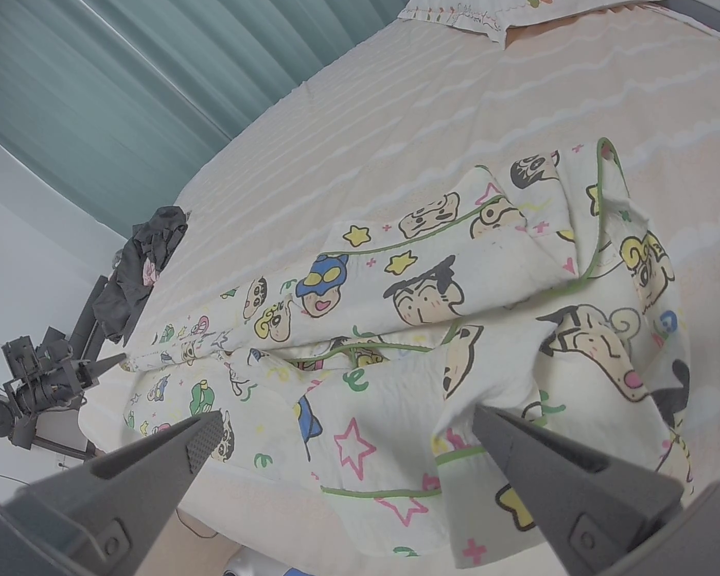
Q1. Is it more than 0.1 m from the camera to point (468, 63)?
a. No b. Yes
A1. b. Yes

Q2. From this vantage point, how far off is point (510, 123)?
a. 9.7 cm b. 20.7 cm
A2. b. 20.7 cm

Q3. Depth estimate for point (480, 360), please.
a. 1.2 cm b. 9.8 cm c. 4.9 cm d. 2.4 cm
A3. b. 9.8 cm

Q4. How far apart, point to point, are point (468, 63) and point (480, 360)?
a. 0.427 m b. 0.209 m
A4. a. 0.427 m

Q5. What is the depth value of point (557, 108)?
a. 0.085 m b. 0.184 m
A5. b. 0.184 m

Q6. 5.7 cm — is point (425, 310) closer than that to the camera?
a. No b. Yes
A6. a. No

